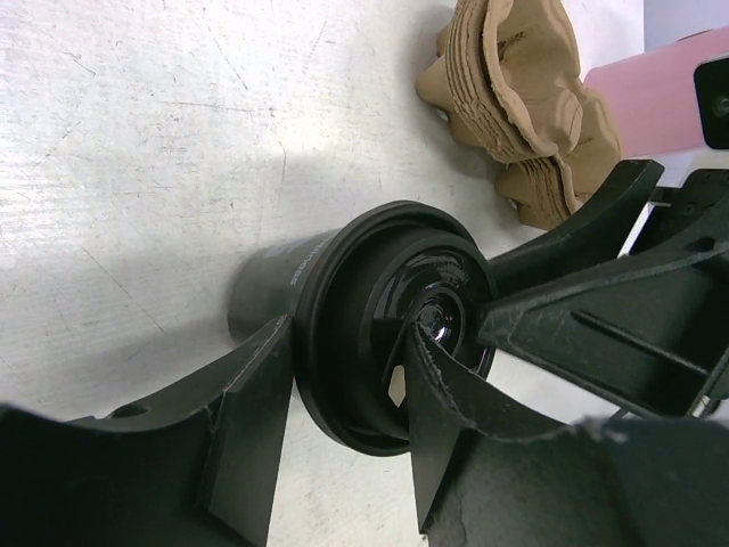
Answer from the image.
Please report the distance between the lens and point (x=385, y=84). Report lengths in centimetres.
27.7 centimetres.
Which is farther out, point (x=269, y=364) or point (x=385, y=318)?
Point (x=385, y=318), it's more distant.
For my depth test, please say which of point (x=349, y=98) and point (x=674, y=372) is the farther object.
Point (x=349, y=98) sits farther back.
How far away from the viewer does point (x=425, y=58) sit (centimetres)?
30.0 centimetres.
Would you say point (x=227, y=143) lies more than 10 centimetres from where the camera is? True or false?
True
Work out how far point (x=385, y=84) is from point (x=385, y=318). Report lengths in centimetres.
Around 19.0 centimetres, point to point.
